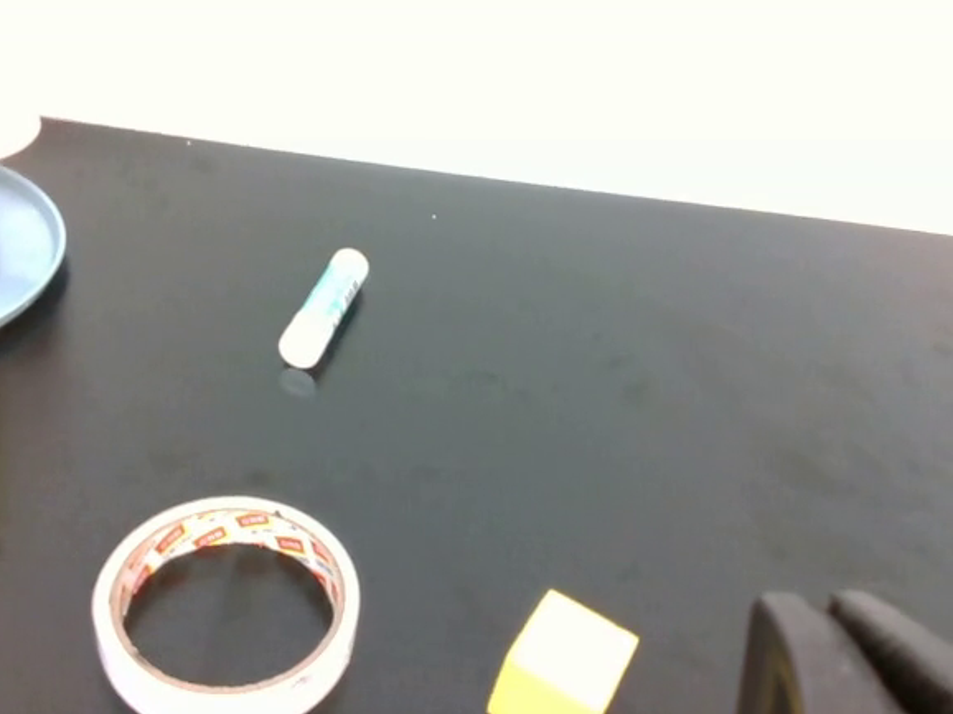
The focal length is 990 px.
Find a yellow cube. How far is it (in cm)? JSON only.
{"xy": [561, 676], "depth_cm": 32.7}
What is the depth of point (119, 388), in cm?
46.6
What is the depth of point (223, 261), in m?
0.55
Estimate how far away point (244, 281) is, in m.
0.54
